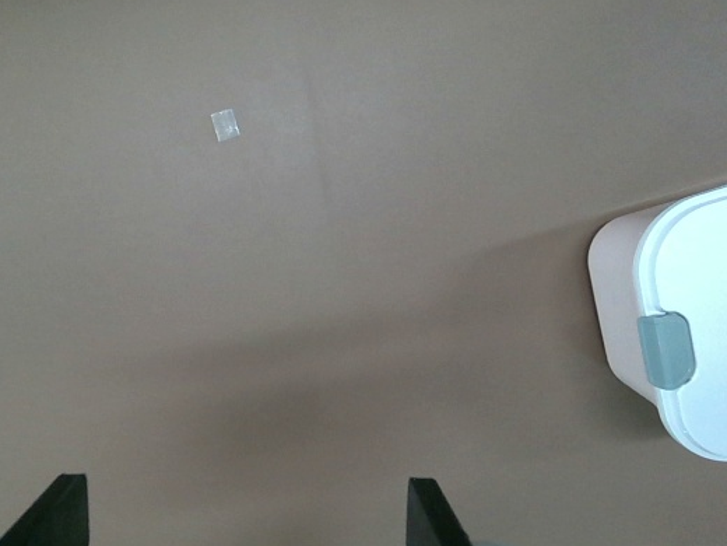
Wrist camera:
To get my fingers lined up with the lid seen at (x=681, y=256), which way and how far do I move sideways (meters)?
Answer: 0.336 m right.
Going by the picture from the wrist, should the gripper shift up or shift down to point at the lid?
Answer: Up.
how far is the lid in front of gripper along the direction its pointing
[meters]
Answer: 0.283 m.
